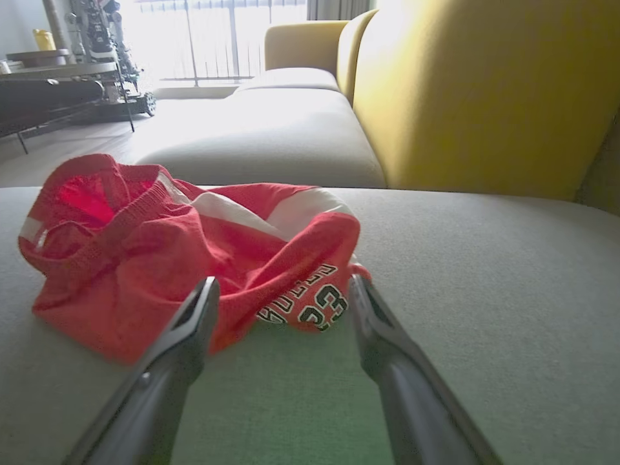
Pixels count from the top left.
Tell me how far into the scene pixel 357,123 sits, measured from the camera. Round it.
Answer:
Roughly 93 cm.
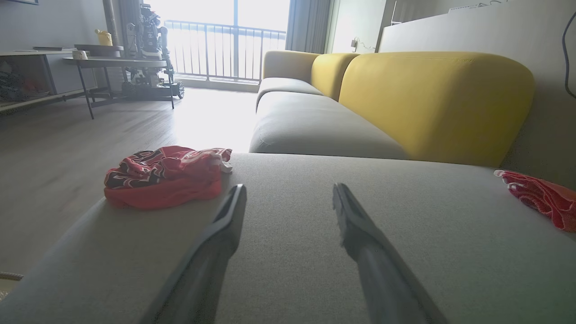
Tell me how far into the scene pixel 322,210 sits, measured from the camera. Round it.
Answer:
Roughly 34 cm.
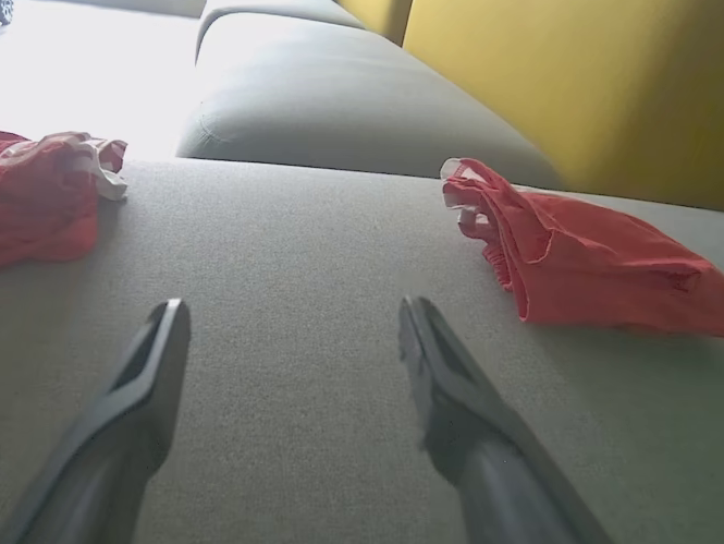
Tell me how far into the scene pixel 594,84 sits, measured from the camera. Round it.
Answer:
Roughly 79 cm.
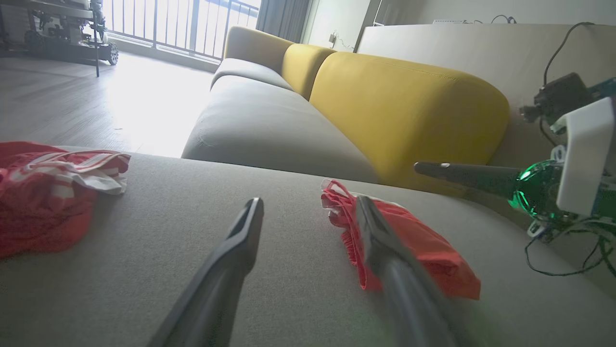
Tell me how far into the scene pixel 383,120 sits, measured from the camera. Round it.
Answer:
Roughly 78 cm.
